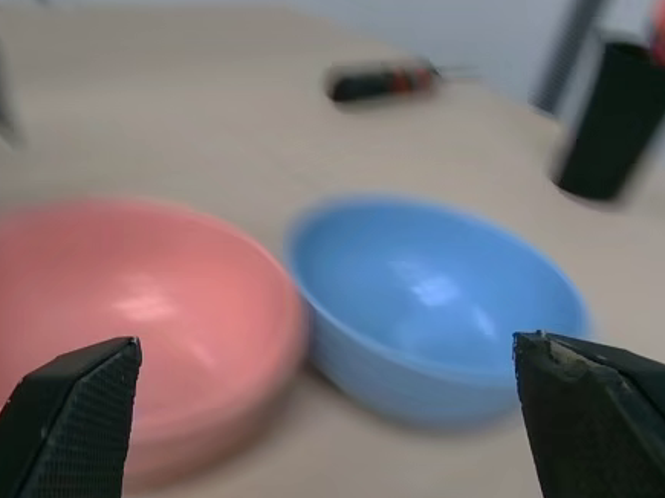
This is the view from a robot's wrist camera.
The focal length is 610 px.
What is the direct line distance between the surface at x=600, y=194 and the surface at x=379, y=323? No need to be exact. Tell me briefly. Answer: Looks like 293 mm.
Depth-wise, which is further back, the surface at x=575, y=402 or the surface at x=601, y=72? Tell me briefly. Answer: Farther: the surface at x=601, y=72
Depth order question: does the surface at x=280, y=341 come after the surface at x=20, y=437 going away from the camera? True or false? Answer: True.
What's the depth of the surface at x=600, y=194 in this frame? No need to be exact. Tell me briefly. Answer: Approximately 507 mm.
